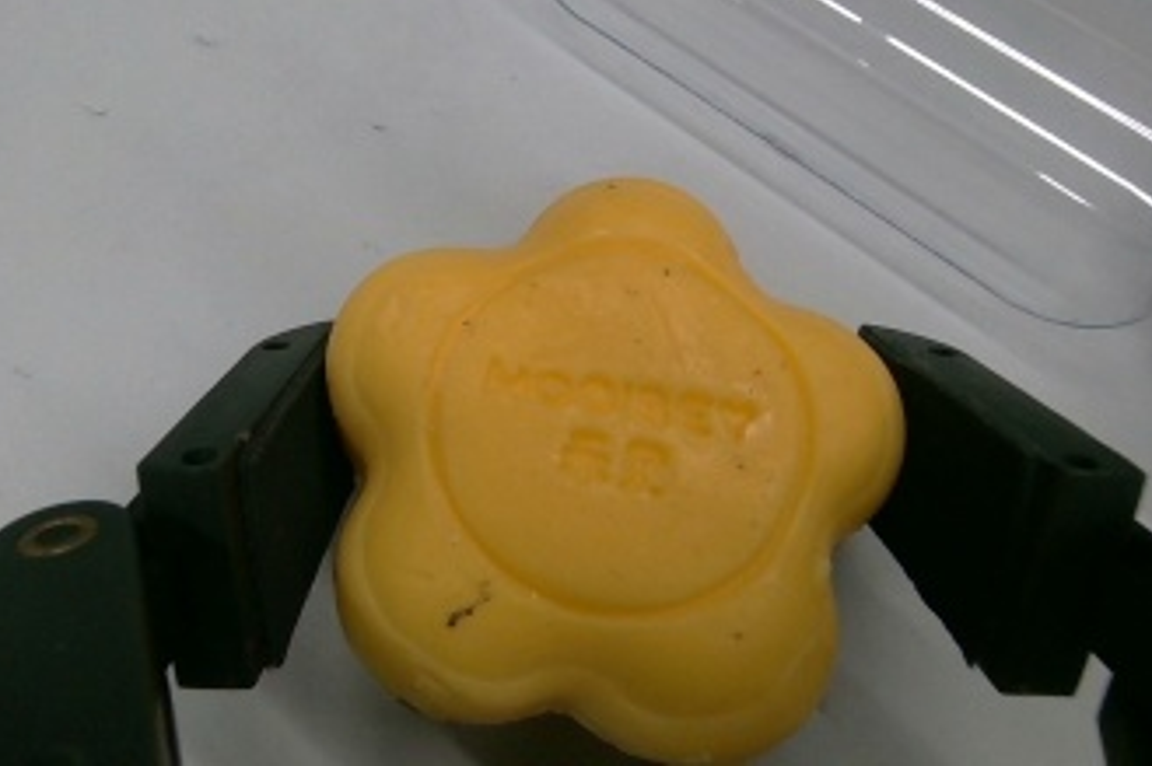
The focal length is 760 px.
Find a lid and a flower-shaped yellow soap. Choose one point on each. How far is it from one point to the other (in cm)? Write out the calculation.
Lid: at (1010, 75), depth ≈ 14.2 cm
Flower-shaped yellow soap: at (621, 428), depth ≈ 6.4 cm
Gap in the image plane ≈ 10.1 cm
Depth gap = 14.2 − 6.4 = 7.8 cm
Distance = √(gap in the image plane² + depth gap²) = √(10.1² + 7.8²) = 12.8 cm
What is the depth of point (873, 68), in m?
0.141
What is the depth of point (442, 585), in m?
0.071
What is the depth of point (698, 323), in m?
0.067
